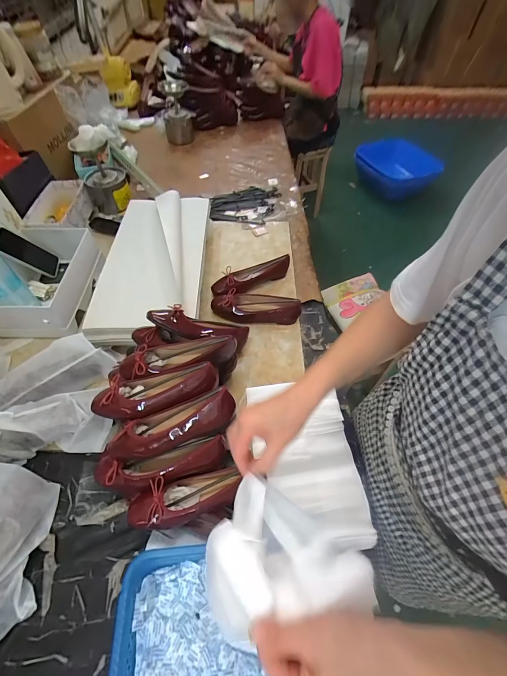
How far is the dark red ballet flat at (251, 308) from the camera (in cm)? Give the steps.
Endpoints: (210, 303), (299, 315)
Physical size: about 24.6 cm
Size in the image = sqrt((299 - 210)^2 + (315 - 303)^2) = 90 px
Focal length: about 300 px
Depth = focal length * physical size / size in the image = 300 * 24.6 / 90 = 82.0 cm
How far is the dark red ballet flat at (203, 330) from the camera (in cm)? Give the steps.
Endpoints: (147, 314), (245, 343)
Physical size: about 23.7 cm
Size in the image = sqrt((245 - 147)^2 + (343 - 314)^2) = 102 px
Depth = focal length * physical size / size in the image = 300 * 23.7 / 102 = 69.7 cm
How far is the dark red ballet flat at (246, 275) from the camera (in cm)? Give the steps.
Endpoints: (211, 290), (289, 266)
Physical size: about 23.7 cm
Size in the image = sqrt((289 - 211)^2 + (290 - 266)^2) = 82 px
Depth = focal length * physical size / size in the image = 300 * 23.7 / 82 = 86.7 cm
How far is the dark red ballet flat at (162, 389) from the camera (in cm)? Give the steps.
Endpoints: (91, 406), (218, 381)
Physical size: about 24.5 cm
Size in the image = sqrt((218 - 91)^2 + (406 - 381)^2) = 129 px
Depth = focal length * physical size / size in the image = 300 * 24.5 / 129 = 57.0 cm
